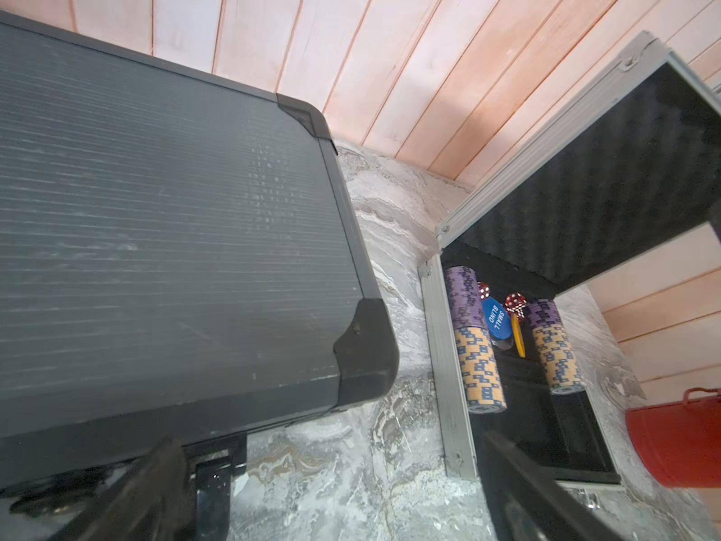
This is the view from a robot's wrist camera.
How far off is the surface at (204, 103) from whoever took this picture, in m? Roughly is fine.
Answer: ~0.18 m
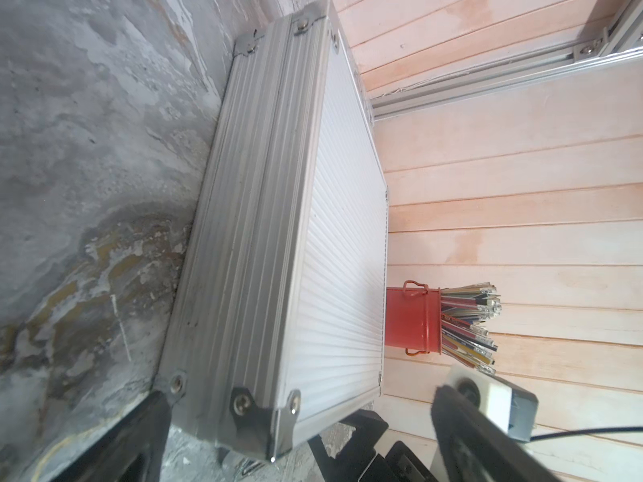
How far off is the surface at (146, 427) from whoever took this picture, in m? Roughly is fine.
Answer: ~0.08 m
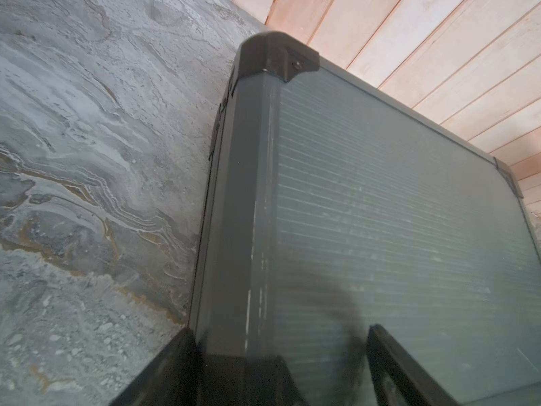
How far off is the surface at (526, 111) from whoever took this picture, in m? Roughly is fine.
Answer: ~0.35 m
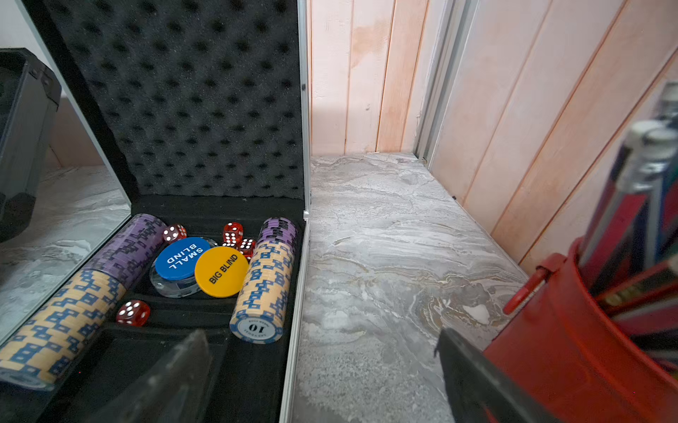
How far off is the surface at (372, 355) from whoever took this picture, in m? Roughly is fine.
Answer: ~0.19 m
